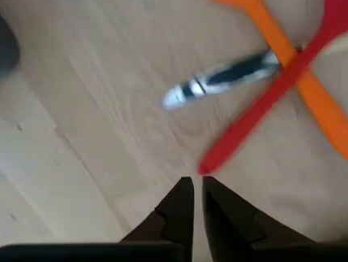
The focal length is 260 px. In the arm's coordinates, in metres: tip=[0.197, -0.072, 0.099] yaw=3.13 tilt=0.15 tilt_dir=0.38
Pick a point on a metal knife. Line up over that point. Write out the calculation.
Metal knife: pixel (224, 76)
Going straight down, the gripper lands at: (202, 108)
Offset right in the image ≈ 0.016 m
Offset up in the image ≈ 0.027 m
Image right, in the arm's axes = (cos(yaw), sin(yaw)) = (cos(3.13), sin(3.13)) = (-1.000, 0.012)
Image up, in the arm's axes = (-sin(yaw), cos(yaw)) = (-0.012, -1.000)
Move = offset right * image right + offset up * image up = 0.016 * (-1.000, 0.012) + 0.027 * (-0.012, -1.000) = (-0.016, -0.027) m
Target = tip + move = (0.197, -0.072) + (-0.016, -0.027) = (0.181, -0.099) m
Length of the move = sqrt((-0.016)^2 + (-0.027)^2) = 0.031 m
Lined up to begin with (within 0.02 m)? 0.031 >= 0.02, so no
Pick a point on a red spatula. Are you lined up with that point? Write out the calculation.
Red spatula: pixel (264, 100)
Going straight down, the gripper lands at: (202, 108)
Offset right in the image ≈ 0.046 m
Offset up in the image ≈ 0.011 m
Image right, in the arm's axes = (cos(yaw), sin(yaw)) = (cos(3.13), sin(3.13)) = (-1.000, 0.012)
Image up, in the arm's axes = (-sin(yaw), cos(yaw)) = (-0.012, -1.000)
Move = offset right * image right + offset up * image up = 0.046 * (-1.000, 0.012) + 0.011 * (-0.012, -1.000) = (-0.046, -0.010) m
Target = tip + move = (0.197, -0.072) + (-0.046, -0.010) = (0.151, -0.082) m
Length of the move = sqrt((-0.046)^2 + (-0.010)^2) = 0.047 m
Lined up (within 0.02 m)? 0.047 >= 0.02, so no
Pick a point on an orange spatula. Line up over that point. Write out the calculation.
Orange spatula: pixel (314, 104)
Going straight down, the gripper lands at: (202, 108)
Offset right in the image ≈ 0.081 m
Offset up in the image ≈ 0.009 m
Image right, in the arm's axes = (cos(yaw), sin(yaw)) = (cos(3.13), sin(3.13)) = (-1.000, 0.012)
Image up, in the arm's axes = (-sin(yaw), cos(yaw)) = (-0.012, -1.000)
Move = offset right * image right + offset up * image up = 0.081 * (-1.000, 0.012) + 0.009 * (-0.012, -1.000) = (-0.081, -0.008) m
Target = tip + move = (0.197, -0.072) + (-0.081, -0.008) = (0.116, -0.080) m
Length of the move = sqrt((-0.081)^2 + (-0.008)^2) = 0.081 m
Lined up to begin with (within 0.02 m)? 0.081 >= 0.02, so no
